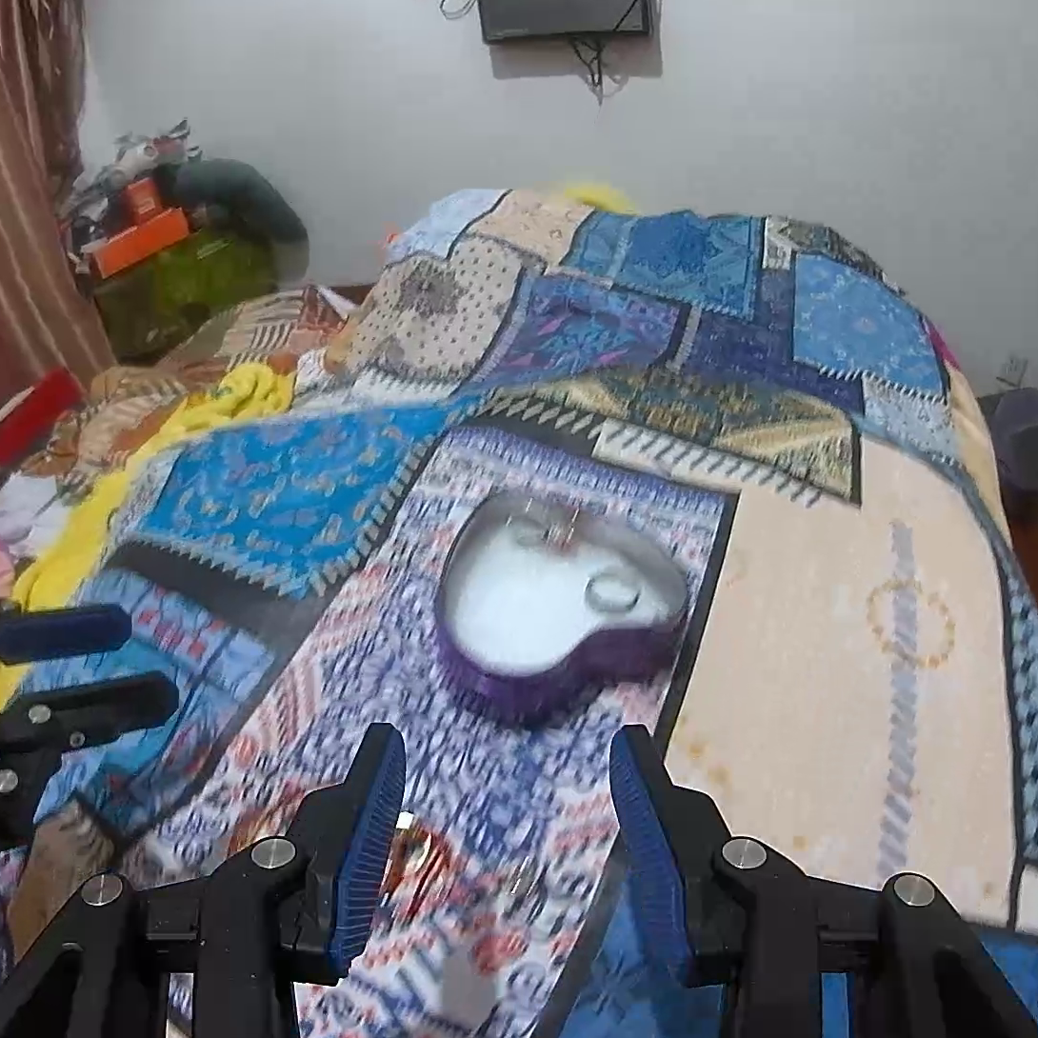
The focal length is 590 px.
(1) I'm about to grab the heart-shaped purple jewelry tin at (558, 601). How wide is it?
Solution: ~3.8 inches
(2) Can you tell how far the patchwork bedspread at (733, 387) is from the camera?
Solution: ~14.5 inches
